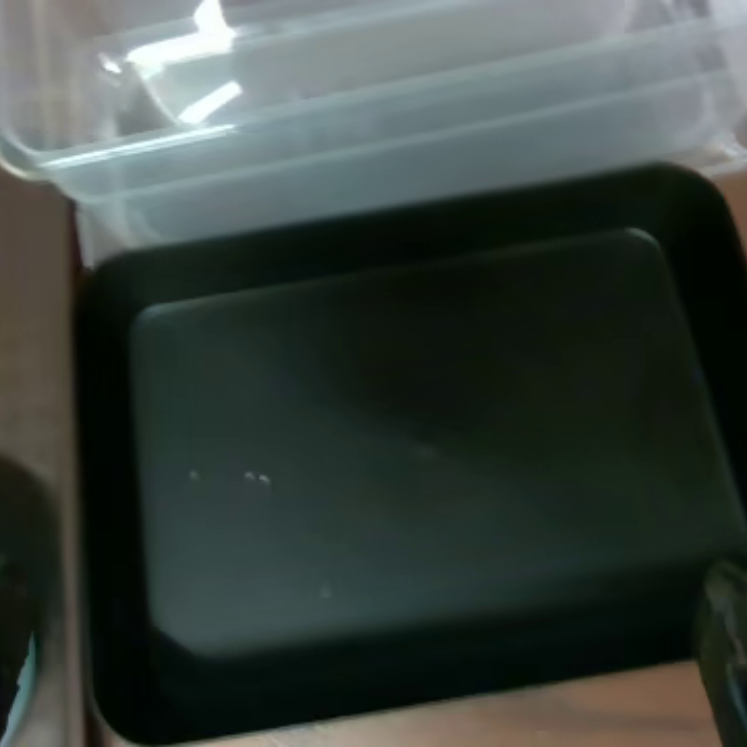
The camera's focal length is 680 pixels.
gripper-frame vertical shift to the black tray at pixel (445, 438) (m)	down 0.076
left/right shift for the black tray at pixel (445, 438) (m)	right 0.038
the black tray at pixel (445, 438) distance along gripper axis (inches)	7.1
